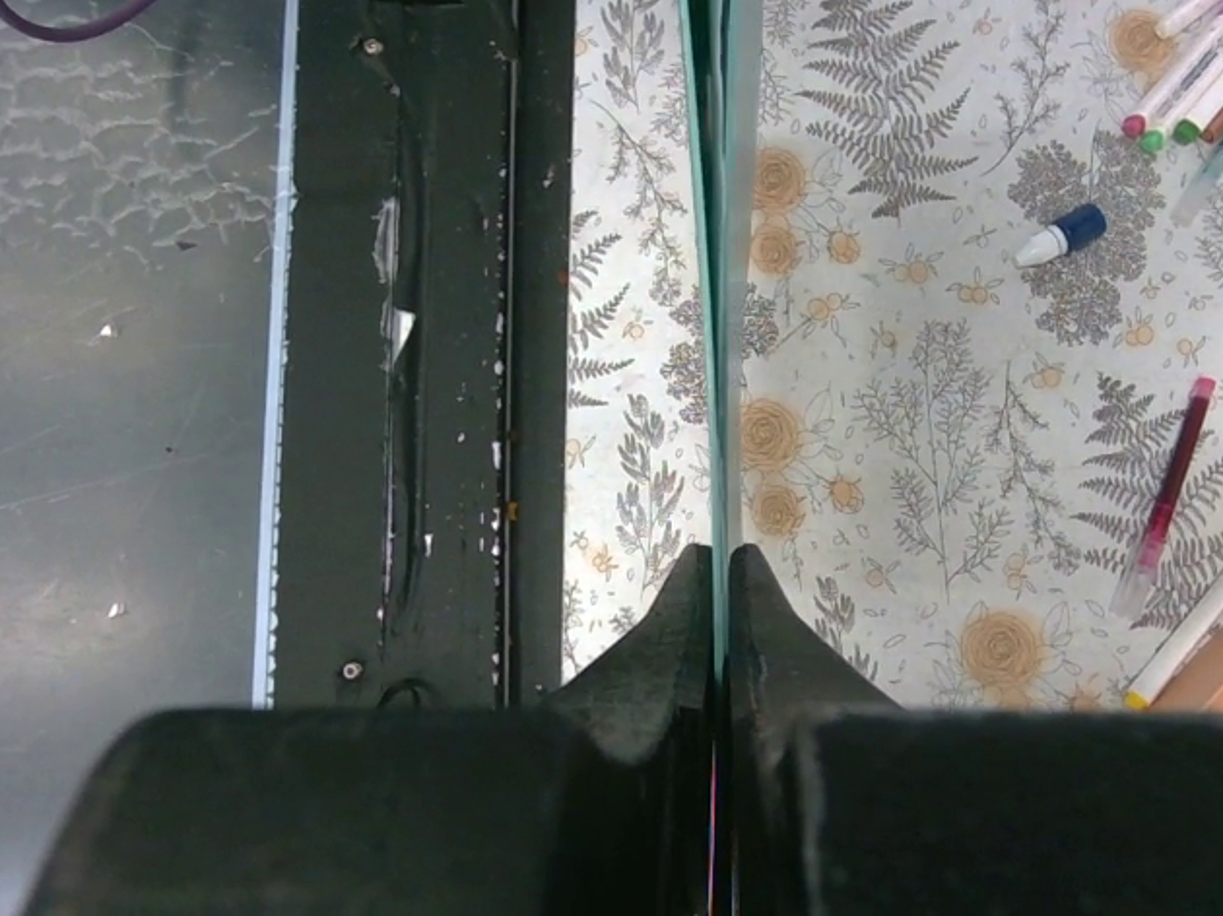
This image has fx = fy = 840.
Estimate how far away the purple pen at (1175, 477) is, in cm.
46.5
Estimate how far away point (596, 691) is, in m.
0.084
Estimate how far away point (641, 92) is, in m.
0.484
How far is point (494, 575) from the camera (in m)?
0.449
